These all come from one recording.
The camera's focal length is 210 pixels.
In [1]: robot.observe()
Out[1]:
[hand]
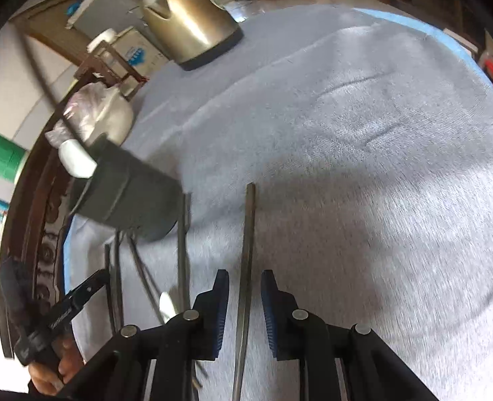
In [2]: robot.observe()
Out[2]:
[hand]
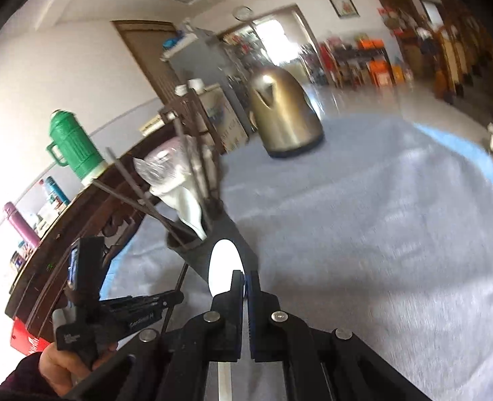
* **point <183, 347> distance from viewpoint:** 5.5 cm
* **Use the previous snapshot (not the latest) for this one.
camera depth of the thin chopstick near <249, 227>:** 14.9 cm
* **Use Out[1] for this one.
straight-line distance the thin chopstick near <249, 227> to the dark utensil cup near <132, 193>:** 10.1 cm
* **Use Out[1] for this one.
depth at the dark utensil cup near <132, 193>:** 15.4 cm
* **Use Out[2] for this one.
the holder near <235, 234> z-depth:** 22.8 cm
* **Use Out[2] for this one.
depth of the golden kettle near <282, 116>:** 40.4 cm
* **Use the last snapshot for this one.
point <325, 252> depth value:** 22.9 cm
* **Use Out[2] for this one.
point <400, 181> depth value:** 24.9 cm
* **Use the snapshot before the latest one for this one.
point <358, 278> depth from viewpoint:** 10.3 cm
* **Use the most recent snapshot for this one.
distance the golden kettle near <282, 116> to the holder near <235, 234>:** 29.3 cm
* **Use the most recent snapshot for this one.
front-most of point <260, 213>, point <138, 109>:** Point <260, 213>
